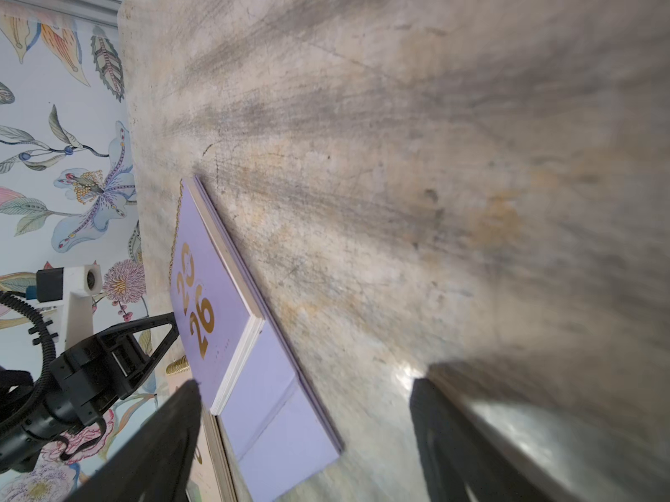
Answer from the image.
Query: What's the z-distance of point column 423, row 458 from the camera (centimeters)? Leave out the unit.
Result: 9.9
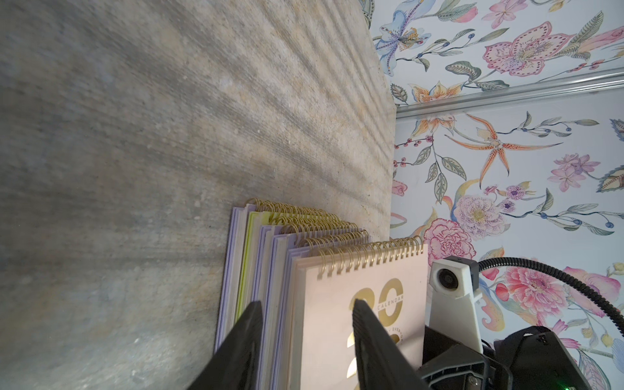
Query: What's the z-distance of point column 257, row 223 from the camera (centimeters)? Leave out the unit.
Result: 16.6
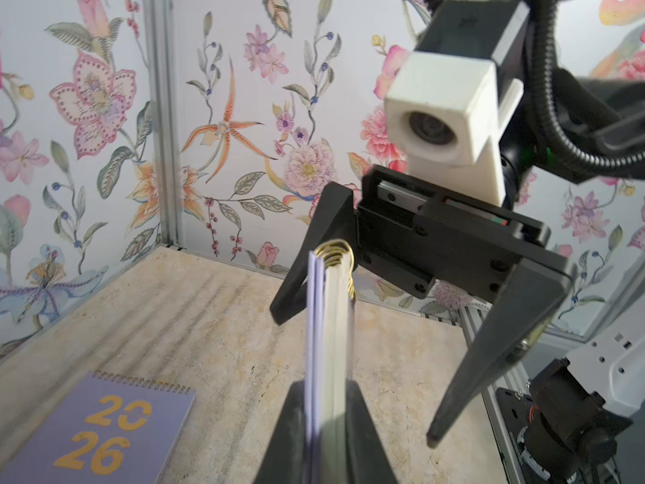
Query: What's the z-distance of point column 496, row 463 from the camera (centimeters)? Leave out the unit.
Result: 42.1
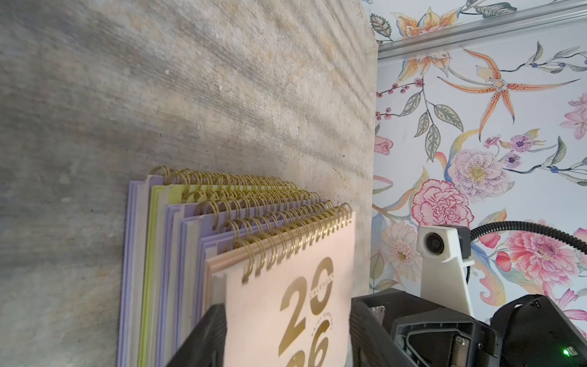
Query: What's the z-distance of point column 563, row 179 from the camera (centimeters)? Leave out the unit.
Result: 53.8
